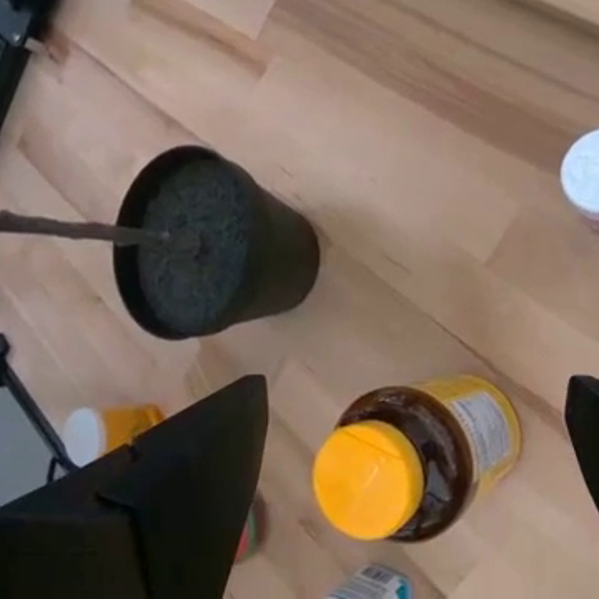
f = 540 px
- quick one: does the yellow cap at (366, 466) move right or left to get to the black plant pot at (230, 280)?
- left
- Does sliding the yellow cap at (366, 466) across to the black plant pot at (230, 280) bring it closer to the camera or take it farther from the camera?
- farther
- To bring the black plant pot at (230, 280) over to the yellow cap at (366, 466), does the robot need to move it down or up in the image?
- down
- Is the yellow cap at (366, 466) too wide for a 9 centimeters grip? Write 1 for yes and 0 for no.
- 0
